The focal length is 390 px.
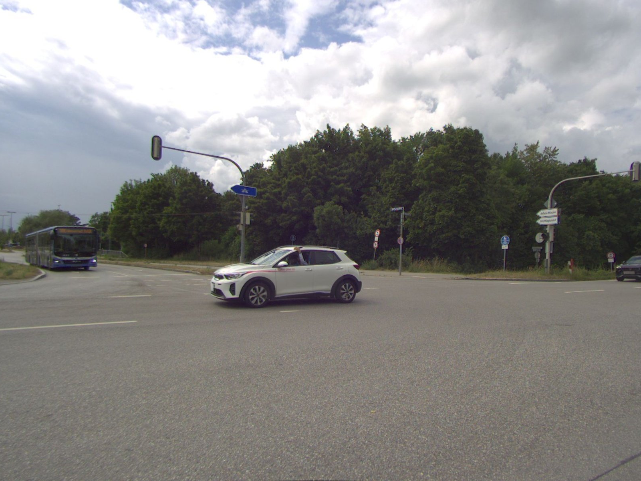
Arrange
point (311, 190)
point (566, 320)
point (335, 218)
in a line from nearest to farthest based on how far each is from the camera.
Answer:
point (566, 320) < point (335, 218) < point (311, 190)

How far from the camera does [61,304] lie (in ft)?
28.3

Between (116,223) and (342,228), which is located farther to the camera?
(116,223)

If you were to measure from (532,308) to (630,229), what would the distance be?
48.1 meters

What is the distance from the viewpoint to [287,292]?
978 centimetres

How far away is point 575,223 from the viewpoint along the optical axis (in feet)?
152

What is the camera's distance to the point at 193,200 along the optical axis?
57276mm

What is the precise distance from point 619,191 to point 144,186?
222 ft

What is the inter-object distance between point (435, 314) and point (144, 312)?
240 inches

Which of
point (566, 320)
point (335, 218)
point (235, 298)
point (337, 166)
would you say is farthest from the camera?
point (337, 166)

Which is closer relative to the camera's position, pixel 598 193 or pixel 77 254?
pixel 77 254

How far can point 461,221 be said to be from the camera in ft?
99.4

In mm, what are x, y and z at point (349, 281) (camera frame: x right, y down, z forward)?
(793, 1071, 10779)

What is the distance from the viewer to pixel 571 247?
4451 centimetres

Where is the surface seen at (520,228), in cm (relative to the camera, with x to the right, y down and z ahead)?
(2070, -123, 4104)

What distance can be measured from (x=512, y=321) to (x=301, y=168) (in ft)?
118

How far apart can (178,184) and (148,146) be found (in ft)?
135

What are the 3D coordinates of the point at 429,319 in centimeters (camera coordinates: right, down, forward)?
(218, 153, 793)

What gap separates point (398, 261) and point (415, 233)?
752 centimetres

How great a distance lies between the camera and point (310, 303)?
9.90m

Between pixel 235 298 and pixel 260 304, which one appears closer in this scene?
pixel 260 304

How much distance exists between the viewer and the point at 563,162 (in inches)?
2067

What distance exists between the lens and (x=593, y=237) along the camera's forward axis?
1753 inches
